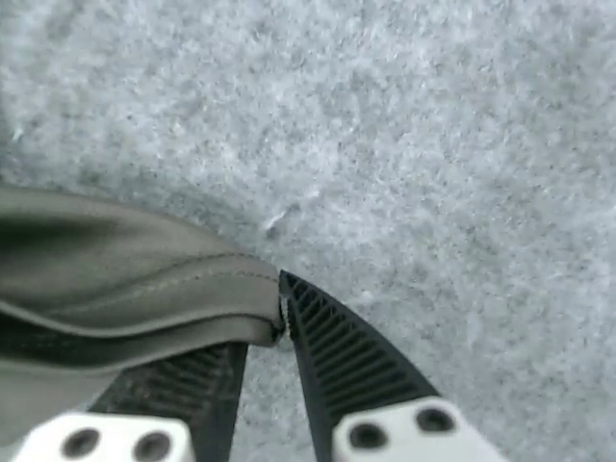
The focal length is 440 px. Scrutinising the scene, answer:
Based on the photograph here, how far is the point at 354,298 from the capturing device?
0.433ft

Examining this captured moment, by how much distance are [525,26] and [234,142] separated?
0.088 meters

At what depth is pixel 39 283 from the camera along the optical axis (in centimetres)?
11.3

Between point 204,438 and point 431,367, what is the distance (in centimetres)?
8.4

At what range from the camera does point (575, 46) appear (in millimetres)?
125

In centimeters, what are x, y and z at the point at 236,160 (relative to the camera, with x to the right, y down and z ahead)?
(-1.8, -1.8, 12.2)

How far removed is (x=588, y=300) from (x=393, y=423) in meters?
0.098

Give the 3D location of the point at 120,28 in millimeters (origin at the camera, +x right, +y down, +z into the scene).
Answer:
(-47, -51, 113)

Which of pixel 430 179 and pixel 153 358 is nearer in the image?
pixel 153 358

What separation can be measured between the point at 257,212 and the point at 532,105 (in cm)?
8.5

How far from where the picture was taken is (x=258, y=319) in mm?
114

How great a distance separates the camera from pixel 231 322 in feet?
0.352

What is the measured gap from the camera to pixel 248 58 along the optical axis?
0.117 metres

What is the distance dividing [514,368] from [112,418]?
0.396 feet

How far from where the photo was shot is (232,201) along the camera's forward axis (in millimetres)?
124

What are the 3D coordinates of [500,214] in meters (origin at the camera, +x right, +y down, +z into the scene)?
(0.059, -0.003, 0.131)

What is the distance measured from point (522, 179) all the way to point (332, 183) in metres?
0.057

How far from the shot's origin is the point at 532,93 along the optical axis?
0.126 metres

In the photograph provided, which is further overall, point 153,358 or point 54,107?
point 54,107

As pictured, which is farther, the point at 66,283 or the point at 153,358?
the point at 66,283

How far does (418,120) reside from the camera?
12.4cm
